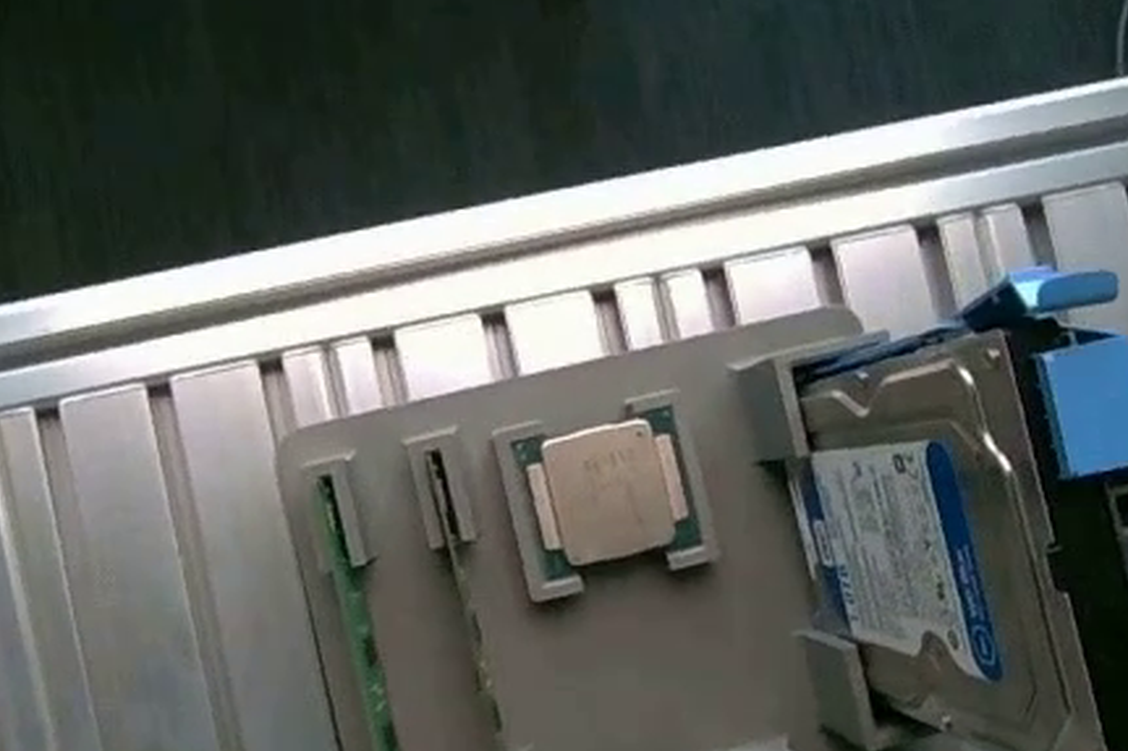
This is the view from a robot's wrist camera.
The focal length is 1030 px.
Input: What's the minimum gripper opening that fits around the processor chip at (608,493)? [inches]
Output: 1.8 inches wide.
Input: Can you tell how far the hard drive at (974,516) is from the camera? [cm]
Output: 23.4 centimeters or so.
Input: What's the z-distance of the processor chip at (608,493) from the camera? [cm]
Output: Its depth is about 34.0 centimeters.
